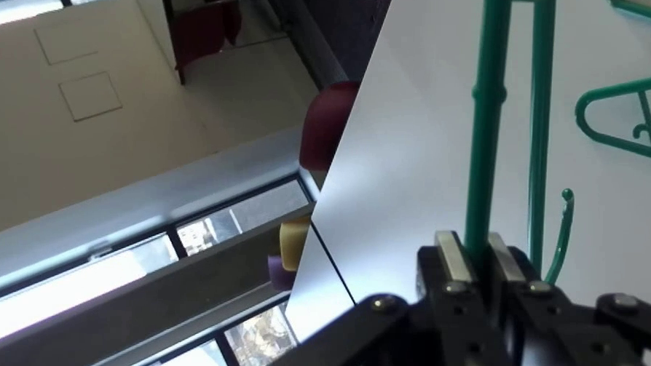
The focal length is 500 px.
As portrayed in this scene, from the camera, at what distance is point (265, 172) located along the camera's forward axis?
3435mm

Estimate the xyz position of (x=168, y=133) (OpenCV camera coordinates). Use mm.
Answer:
(-845, -267, 2822)

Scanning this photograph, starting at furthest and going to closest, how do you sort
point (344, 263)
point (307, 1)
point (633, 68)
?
point (307, 1) → point (344, 263) → point (633, 68)

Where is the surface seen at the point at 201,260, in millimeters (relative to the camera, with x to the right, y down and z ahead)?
(-719, 456, 2984)

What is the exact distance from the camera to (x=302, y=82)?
9.975 feet

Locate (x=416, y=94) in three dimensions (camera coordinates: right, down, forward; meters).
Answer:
(0.127, -0.123, 0.690)

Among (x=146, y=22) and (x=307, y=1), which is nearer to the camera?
(x=307, y=1)

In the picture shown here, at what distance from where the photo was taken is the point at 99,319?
2.79m

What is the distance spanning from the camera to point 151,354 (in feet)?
9.30

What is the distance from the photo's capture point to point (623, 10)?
368 millimetres

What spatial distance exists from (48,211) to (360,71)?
1669mm

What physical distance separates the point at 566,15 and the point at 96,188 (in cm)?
261.1

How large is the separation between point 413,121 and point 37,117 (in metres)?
2.55

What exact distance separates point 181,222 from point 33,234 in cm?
95.5

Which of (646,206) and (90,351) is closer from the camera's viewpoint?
(646,206)

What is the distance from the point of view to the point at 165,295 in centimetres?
288.8

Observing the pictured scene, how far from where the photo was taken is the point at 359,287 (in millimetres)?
1301

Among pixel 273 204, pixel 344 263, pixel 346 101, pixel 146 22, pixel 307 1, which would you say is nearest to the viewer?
pixel 346 101

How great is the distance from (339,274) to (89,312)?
1.93m

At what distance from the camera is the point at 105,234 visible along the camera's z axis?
309.7 cm

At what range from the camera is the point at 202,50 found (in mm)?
2632

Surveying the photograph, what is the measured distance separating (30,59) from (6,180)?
695mm

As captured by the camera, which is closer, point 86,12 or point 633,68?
point 633,68
